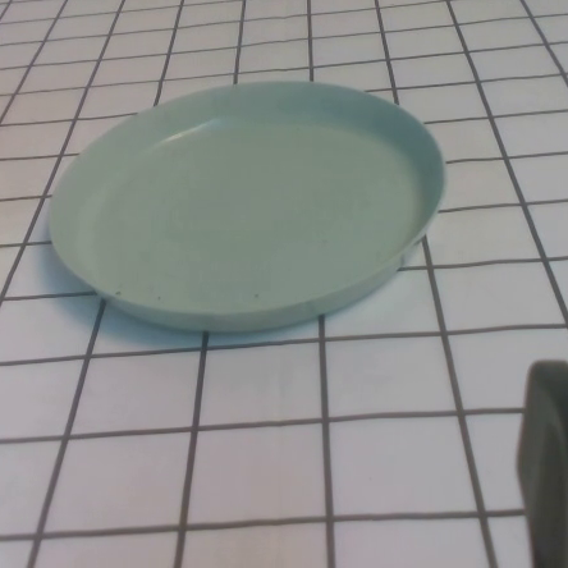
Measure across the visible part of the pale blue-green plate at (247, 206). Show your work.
True size ≈ 18.1 cm
Edges: (53, 235), (444, 179)
Size in pixels = √((444 - 53)² + (235 - 179)²) = 395 px
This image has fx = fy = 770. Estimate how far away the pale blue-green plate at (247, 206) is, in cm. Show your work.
Distance = focal length · true size / size in pixels = 770 · 18.1 / 395 = 35.3 cm
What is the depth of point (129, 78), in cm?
50.9
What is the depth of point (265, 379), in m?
0.297
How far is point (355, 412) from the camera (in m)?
0.282
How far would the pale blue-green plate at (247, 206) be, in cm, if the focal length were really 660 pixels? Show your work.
Distance = focal length · true size / size in pixels = 660 · 18.1 / 395 = 30.2 cm
